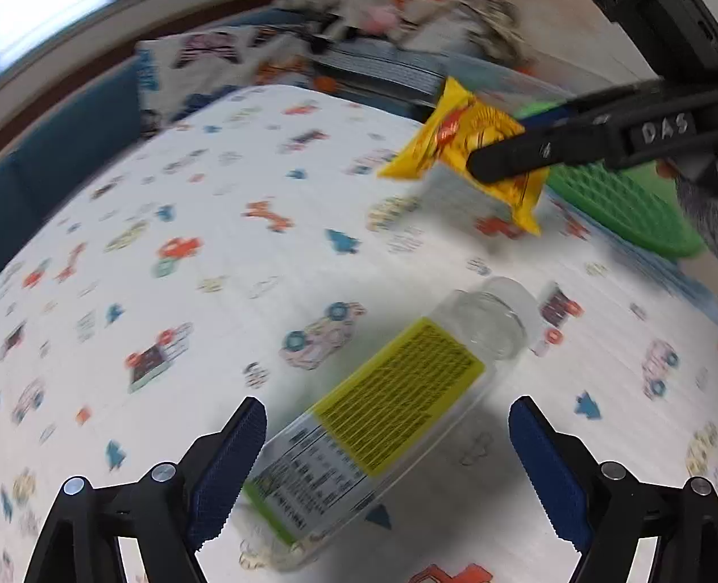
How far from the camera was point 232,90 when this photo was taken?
2.932 feet

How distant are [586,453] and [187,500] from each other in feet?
0.331

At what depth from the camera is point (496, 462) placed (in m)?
0.149

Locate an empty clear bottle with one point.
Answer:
(386,421)

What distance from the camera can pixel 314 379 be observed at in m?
0.183

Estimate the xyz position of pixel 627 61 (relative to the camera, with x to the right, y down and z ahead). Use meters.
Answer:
(0.691, -0.633, 0.566)

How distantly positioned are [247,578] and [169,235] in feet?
0.845

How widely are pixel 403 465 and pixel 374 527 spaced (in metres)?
0.058

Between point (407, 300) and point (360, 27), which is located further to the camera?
point (360, 27)

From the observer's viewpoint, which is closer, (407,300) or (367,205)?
(407,300)

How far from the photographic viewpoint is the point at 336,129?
1.128 ft

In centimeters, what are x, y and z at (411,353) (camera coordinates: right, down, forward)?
(2.0, 2.4, 13.2)

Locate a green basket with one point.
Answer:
(619,200)

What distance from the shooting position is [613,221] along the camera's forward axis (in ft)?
0.776

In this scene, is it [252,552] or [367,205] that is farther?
[367,205]

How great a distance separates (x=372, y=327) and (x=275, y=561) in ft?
0.456

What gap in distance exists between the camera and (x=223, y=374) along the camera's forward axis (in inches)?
7.40

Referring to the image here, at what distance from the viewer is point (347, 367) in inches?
7.32

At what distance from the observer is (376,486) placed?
10.3 cm
